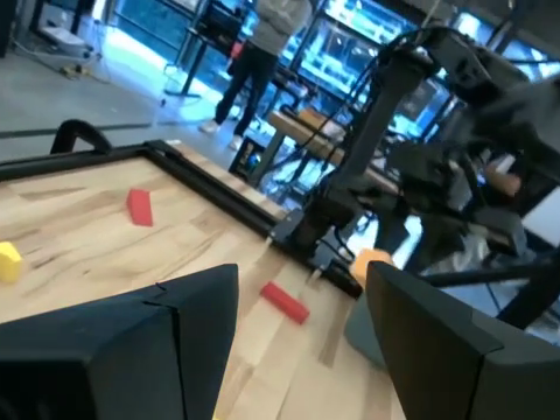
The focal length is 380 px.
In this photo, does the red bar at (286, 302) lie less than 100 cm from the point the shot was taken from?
yes

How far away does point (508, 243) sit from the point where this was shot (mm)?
roughly 346 mm

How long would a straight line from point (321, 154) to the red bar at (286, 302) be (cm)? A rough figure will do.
roughly 159 cm

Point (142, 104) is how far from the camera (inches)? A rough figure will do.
roughly 152 in

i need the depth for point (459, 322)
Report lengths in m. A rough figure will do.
roughly 0.07 m

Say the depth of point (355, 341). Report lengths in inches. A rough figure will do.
roughly 22 in

